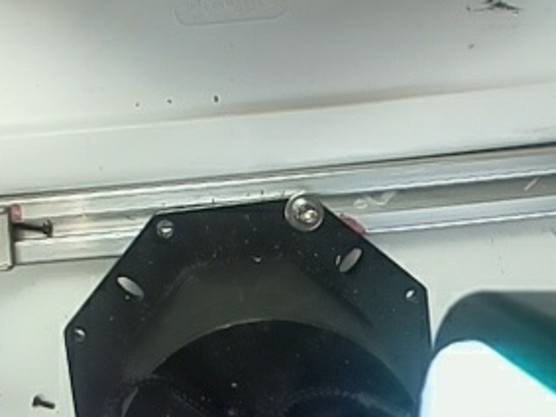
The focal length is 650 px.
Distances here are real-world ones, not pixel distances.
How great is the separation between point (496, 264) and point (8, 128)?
0.214 m

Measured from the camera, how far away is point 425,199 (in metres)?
0.287

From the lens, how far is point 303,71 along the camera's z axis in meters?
0.272

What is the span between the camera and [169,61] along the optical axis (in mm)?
264

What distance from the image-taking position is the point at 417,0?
0.906 feet

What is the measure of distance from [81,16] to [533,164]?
0.659 ft

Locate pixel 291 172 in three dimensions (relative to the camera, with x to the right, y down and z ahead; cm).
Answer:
(0.6, -1.5, 27.4)

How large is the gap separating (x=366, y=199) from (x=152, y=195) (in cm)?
9.0

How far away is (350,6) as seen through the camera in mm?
273

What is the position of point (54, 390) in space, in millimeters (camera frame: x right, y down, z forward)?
(-94, 79, 274)

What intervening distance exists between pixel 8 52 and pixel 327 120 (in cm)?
13.6

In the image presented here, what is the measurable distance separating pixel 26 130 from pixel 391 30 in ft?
0.522

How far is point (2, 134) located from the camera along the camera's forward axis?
25.5 cm

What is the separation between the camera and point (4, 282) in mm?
268

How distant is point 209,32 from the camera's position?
0.265 m

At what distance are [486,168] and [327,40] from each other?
0.283 ft

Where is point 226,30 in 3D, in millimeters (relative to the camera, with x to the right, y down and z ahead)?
(-20, -74, 266)

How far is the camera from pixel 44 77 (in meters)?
0.256
